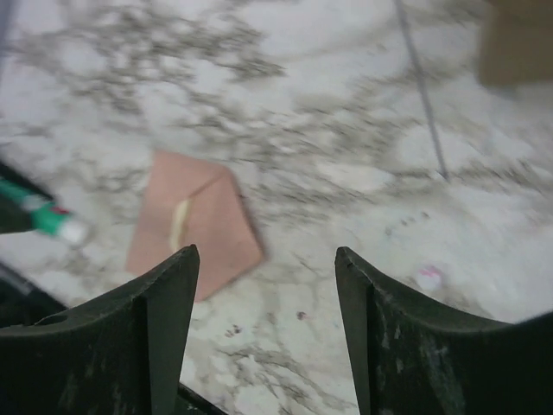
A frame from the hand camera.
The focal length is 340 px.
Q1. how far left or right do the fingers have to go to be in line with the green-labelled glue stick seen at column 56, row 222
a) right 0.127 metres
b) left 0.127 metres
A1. b

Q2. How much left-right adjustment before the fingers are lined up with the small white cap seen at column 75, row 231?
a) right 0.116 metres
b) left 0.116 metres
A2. b

